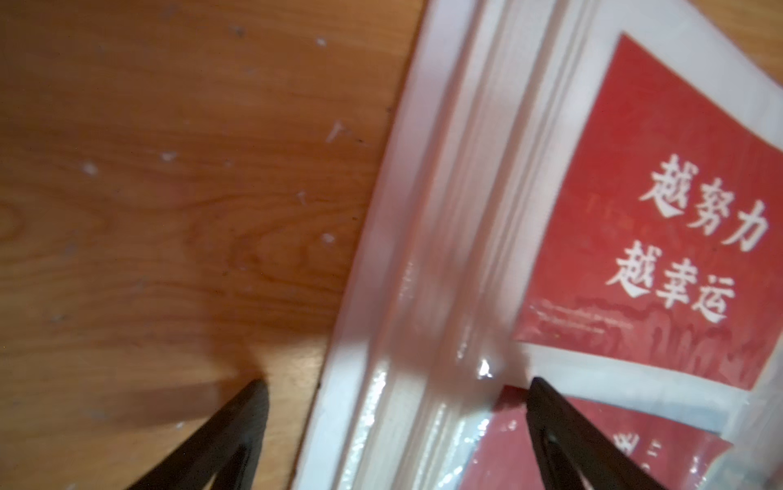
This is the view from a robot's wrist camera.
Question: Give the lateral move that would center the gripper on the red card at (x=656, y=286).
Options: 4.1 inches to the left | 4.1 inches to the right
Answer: 4.1 inches to the right

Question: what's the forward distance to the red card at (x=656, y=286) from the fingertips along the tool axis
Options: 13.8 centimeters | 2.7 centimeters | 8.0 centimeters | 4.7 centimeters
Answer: 2.7 centimeters

